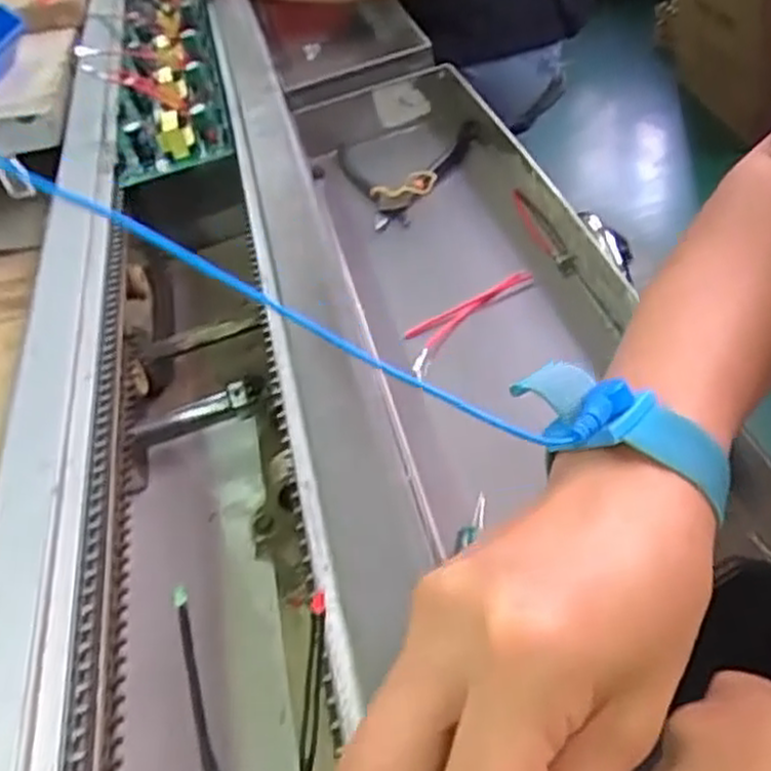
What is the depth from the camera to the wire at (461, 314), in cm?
53.0
